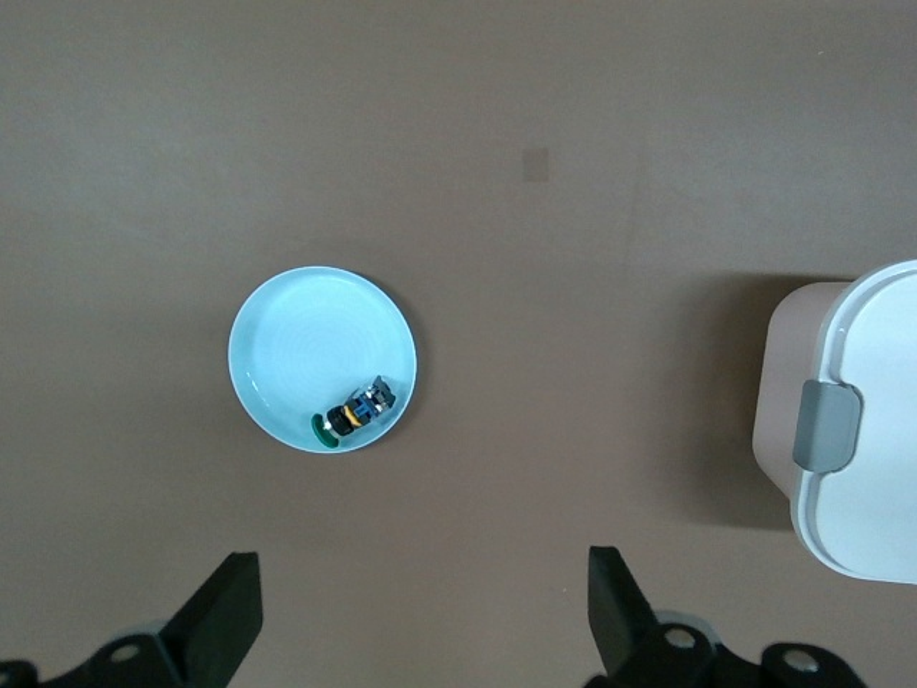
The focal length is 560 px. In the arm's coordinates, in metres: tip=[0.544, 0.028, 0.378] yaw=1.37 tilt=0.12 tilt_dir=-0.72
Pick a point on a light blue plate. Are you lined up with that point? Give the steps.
Light blue plate: at (317, 330)
Where the gripper would land: (475, 339)
Gap right in the picture ≈ -0.155 m
Gap up in the picture ≈ 0.010 m
Picture right, in the arm's axes = (cos(yaw), sin(yaw)) = (cos(1.37), sin(1.37)) = (0.199, 0.980)
Picture up, in the arm's axes = (-sin(yaw), cos(yaw)) = (-0.980, 0.199)
Move = gap right × picture right + gap up × picture up = -0.155 × (0.199, 0.980) + 0.010 × (-0.980, 0.199) = (-0.041, -0.150) m
New position = tip + move = (0.544, 0.028) + (-0.041, -0.150) = (0.503, -0.122) m
Length of the move = √((-0.041)² + (-0.150)²) = 0.156 m
Lined up (within 0.02 m)? 0.156 ≥ 0.02, so no
